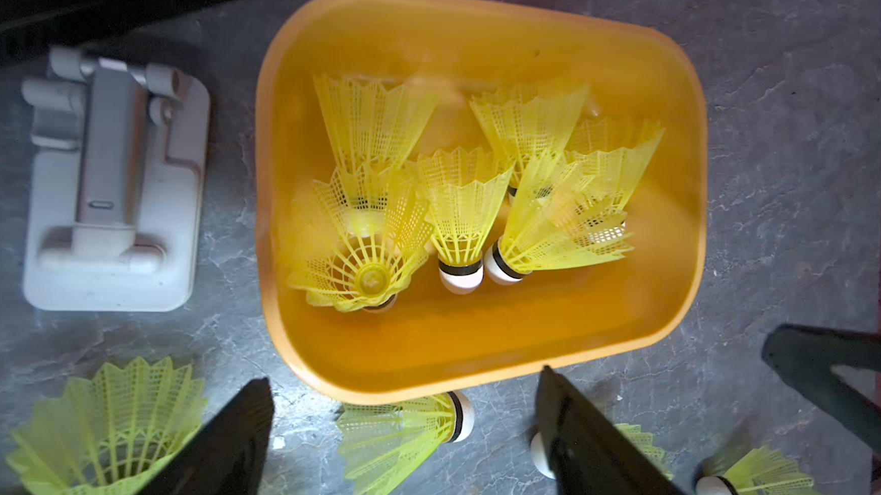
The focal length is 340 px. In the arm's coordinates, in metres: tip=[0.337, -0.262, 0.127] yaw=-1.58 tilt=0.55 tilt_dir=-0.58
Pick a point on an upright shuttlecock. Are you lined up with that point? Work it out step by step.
Upright shuttlecock: pixel (368, 276)
Spot straight below the gripper: (358, 311)
Error right in the image ≈ 0.006 m
Error up in the image ≈ 0.014 m
Image right, in the arm's axes = (cos(yaw), sin(yaw)) = (cos(-1.58), sin(-1.58)) = (-0.009, -1.000)
Image up, in the arm's axes = (-sin(yaw), cos(yaw)) = (1.000, -0.009)
Move = error right × image right + error up × image up = 0.006 × (-0.009, -1.000) + 0.014 × (1.000, -0.009) = (0.014, -0.006) m
Target = tip + move = (0.337, -0.262) + (0.014, -0.006) = (0.351, -0.268) m
Length of the move = √(0.014² + (-0.006)²) = 0.015 m
Lined up (within 0.02 m)? 0.015 < 0.02, so yes
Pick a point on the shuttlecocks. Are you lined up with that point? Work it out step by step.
Shuttlecocks: pixel (460, 210)
Spot straight below the gripper: (358, 311)
Error right in the image ≈ 0.049 m
Error up in the image ≈ 0.045 m
Image right, in the arm's axes = (cos(yaw), sin(yaw)) = (cos(-1.58), sin(-1.58)) = (-0.009, -1.000)
Image up, in the arm's axes = (-sin(yaw), cos(yaw)) = (1.000, -0.009)
Move = error right × image right + error up × image up = 0.049 × (-0.009, -1.000) + 0.045 × (1.000, -0.009) = (0.045, -0.049) m
Target = tip + move = (0.337, -0.262) + (0.045, -0.049) = (0.382, -0.311) m
Length of the move = √(0.045² + (-0.049)²) = 0.067 m
Lined up (within 0.02 m)? 0.067 ≥ 0.02, so no
